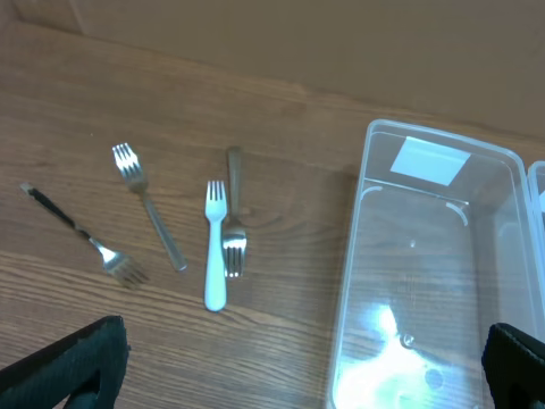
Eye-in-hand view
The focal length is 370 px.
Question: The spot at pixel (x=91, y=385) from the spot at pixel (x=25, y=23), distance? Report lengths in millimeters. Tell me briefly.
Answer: I'd say 737 mm.

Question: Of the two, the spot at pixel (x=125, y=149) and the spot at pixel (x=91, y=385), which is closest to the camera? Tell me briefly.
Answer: The spot at pixel (x=91, y=385) is nearer the lens.

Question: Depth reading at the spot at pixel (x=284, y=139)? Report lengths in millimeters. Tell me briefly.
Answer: It's roughly 530 mm from the lens.

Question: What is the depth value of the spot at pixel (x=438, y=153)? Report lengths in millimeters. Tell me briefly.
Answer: It's roughly 431 mm from the lens.

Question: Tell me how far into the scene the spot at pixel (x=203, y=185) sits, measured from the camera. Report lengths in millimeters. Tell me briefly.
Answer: I'd estimate 477 mm.

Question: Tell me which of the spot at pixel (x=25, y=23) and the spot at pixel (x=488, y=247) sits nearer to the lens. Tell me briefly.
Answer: The spot at pixel (x=488, y=247) is in front.

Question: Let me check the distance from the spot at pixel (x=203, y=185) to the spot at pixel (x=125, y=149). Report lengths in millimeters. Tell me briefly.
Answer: About 109 mm.

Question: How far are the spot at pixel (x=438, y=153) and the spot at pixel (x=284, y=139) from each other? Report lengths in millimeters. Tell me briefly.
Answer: My estimate is 211 mm.

